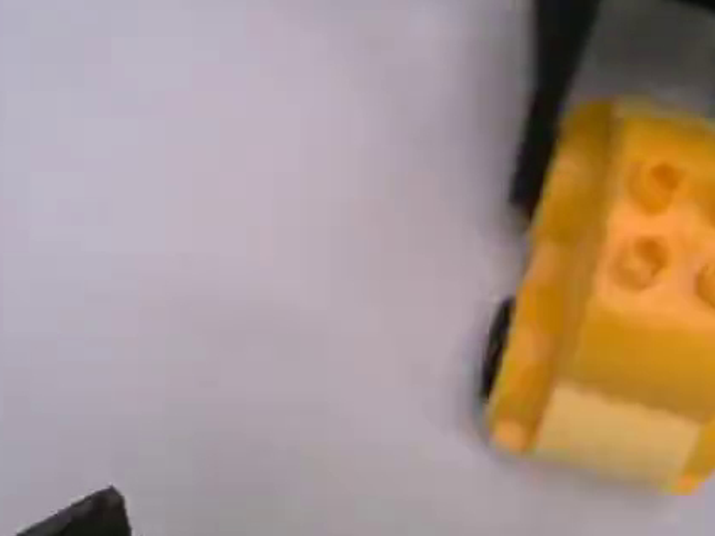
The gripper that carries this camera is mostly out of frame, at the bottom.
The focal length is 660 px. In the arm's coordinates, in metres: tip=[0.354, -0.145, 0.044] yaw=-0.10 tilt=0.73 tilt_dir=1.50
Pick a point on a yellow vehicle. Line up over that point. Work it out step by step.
Yellow vehicle: at (616, 373)
Going straight down, the gripper lands at: (462, 501)
Error right in the picture ≈ 0.033 m
Error up in the picture ≈ 0.027 m
Picture right, in the arm's axes = (cos(yaw), sin(yaw)) = (cos(-0.10), sin(-0.10)) = (0.995, -0.100)
Picture up, in the arm's axes = (-sin(yaw), cos(yaw)) = (0.100, 0.995)
Move = error right · picture right + error up · picture up = 0.033 · (0.995, -0.100) + 0.027 · (0.100, 0.995) = (0.036, 0.024) m
Target = tip + move = (0.354, -0.145) + (0.036, 0.024) = (0.390, -0.121) m
Length of the move = √(0.036² + 0.024²) = 0.043 m
Already lined up (within 0.02 m)? 0.043 ≥ 0.02, so no
